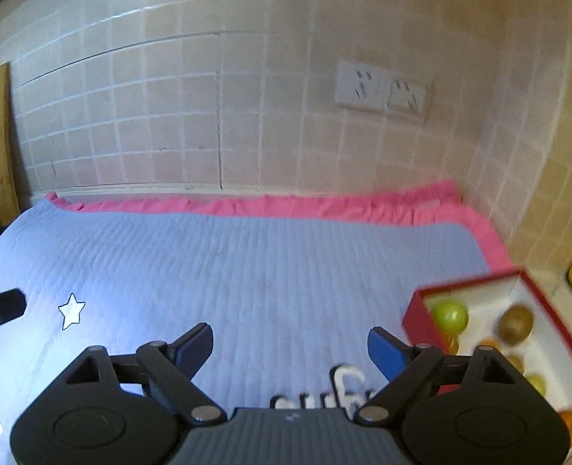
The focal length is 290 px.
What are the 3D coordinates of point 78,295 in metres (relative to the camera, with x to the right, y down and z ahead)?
(-0.309, 0.084, 0.339)

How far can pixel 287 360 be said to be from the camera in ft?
0.97

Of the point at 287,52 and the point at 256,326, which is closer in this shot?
the point at 256,326

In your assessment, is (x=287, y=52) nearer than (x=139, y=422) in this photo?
No

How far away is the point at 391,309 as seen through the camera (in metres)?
0.37

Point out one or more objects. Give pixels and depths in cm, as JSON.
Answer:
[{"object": "brown kiwi", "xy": [515, 325], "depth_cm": 27.8}, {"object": "green round fruit", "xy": [449, 315], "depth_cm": 30.4}]

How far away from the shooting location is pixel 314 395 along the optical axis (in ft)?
0.86

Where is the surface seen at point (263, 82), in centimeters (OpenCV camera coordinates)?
(-4.1, -26.5, 45.9)

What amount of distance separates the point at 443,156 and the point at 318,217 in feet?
0.96

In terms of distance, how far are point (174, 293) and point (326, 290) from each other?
210 millimetres

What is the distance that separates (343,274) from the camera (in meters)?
0.42

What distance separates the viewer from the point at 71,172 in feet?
1.80

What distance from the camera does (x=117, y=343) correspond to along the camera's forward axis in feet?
0.94

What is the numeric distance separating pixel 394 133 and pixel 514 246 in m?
0.31

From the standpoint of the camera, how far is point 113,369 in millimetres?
65

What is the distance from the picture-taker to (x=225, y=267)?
1.370 feet

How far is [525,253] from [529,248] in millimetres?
14

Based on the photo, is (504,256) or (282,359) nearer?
(282,359)
